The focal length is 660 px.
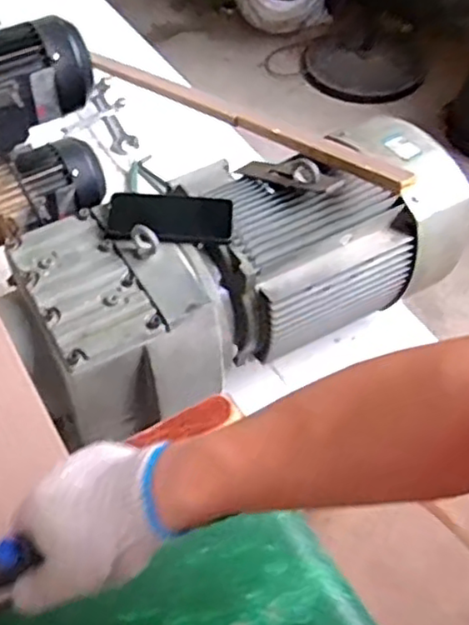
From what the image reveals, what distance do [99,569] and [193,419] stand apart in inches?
10.81

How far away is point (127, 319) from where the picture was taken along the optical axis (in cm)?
75.5

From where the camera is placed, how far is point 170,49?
102.69 inches

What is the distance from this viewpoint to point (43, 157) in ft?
3.092

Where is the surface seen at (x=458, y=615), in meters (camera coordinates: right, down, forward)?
(0.471, 0.653, 1.464)

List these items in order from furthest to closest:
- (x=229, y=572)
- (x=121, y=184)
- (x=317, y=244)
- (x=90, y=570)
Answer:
(x=121, y=184), (x=317, y=244), (x=229, y=572), (x=90, y=570)

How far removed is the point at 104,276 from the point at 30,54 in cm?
28.1

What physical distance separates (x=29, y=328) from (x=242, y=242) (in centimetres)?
29.2

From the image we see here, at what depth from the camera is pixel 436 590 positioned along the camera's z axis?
1.480m

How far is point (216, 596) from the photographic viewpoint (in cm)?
56.4

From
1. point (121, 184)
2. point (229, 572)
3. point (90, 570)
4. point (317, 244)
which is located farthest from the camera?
point (121, 184)

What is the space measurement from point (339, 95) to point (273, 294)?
6.047 feet

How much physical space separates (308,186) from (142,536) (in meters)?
0.590

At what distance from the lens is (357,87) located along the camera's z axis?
8.131ft

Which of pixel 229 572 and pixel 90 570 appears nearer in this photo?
pixel 90 570

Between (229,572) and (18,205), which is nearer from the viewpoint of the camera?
(229,572)

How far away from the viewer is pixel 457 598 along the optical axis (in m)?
1.480

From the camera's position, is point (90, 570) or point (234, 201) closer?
point (90, 570)

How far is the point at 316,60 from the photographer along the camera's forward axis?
2.593 metres

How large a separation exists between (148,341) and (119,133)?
818 millimetres

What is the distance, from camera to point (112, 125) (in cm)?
145.2

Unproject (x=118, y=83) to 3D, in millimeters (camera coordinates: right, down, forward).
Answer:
(-269, -513, 1475)

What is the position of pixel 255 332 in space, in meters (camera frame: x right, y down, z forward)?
(0.023, 0.028, 0.920)
